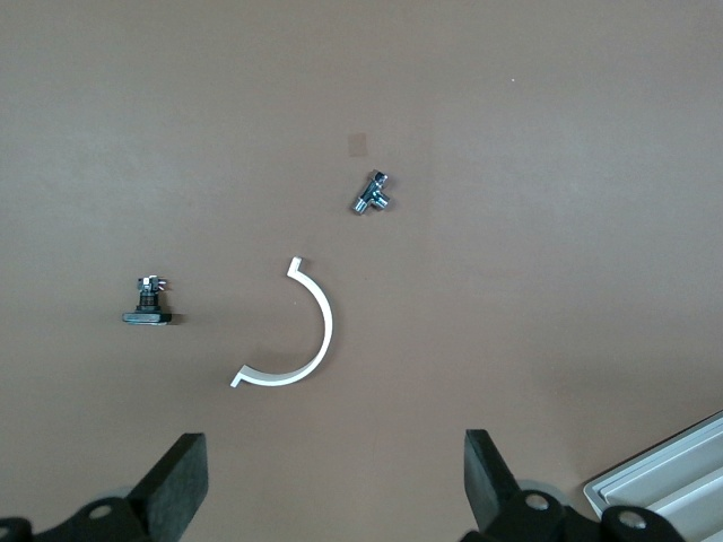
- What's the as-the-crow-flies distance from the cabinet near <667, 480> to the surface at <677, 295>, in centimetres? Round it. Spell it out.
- Twenty-five centimetres.
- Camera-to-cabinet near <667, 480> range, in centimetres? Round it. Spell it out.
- Fifty-seven centimetres.
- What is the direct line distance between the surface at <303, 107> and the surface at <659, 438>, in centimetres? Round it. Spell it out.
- Sixty-six centimetres.
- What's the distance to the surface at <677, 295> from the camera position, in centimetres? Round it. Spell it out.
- Fifty-eight centimetres.
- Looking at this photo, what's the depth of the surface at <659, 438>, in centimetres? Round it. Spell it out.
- Sixty centimetres.
